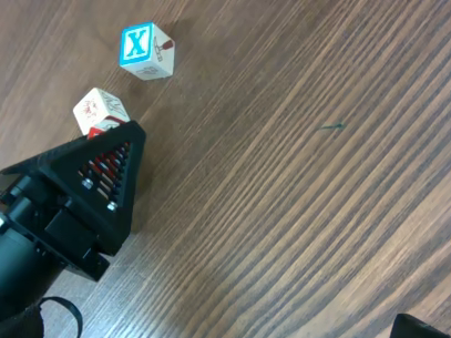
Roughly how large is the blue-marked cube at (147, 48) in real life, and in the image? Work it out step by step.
True size ≈ 4.1 cm
Opposite edges: (147, 22), (147, 79)
Size in the image = 79 - 22 = 57 px
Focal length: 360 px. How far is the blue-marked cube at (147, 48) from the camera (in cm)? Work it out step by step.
Distance from the camera = focal length · true size / size in the image = 360 · 4.1 / 57 = 25.9 cm
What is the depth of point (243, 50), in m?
0.259
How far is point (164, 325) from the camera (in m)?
0.268
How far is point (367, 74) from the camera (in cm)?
21.8
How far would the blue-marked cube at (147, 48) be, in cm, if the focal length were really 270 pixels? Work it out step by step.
Distance from the camera = focal length · true size / size in the image = 270 · 4.1 / 57 = 19.4 cm
